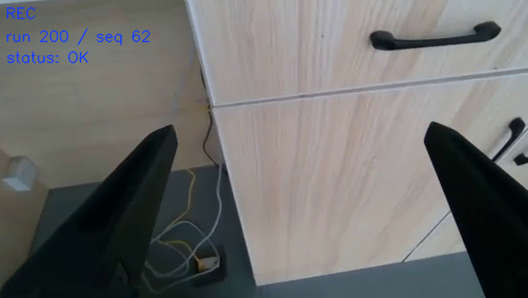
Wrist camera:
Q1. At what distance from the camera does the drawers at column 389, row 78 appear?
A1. 15.1in from the camera.

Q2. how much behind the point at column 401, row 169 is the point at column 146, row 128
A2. Roughly 19.8in farther from the camera.

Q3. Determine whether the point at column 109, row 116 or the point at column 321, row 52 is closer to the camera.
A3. Should be the point at column 321, row 52.

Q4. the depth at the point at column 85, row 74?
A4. 33.6in, roughly.

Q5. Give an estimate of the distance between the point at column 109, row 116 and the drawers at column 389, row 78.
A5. About 34.0in apart.

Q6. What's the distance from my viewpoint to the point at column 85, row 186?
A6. The point at column 85, row 186 sits about 47.9in away.

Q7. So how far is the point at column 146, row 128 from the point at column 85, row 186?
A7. Roughly 15.5in in a straight line.

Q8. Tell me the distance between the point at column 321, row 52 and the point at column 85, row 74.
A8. My estimate is 29.6in.

